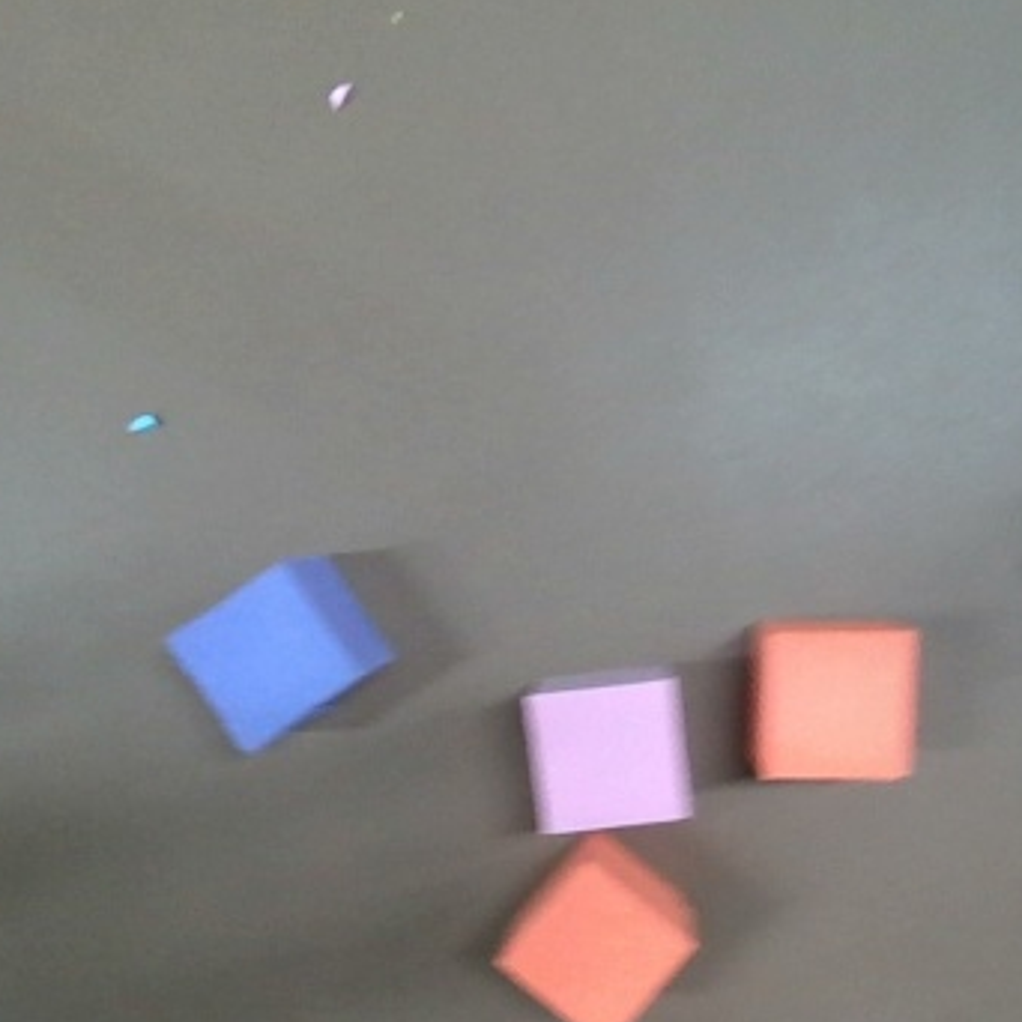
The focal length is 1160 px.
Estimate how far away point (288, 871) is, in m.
0.556
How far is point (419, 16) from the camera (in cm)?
51.4
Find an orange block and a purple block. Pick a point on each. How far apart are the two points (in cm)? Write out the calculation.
Orange block: pixel (608, 927), depth ~ 49.5 cm
Purple block: pixel (602, 733), depth ~ 48.3 cm
Offset in the image plane ~ 8.4 cm
Depth offset = 49.5 - 48.3 = 1.2 cm
Total distance = sqrt(offset in the image plane**2 + depth offset**2) = sqrt(8.4**2 + 1.2**2) = 8.5 cm
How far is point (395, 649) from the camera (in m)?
0.546
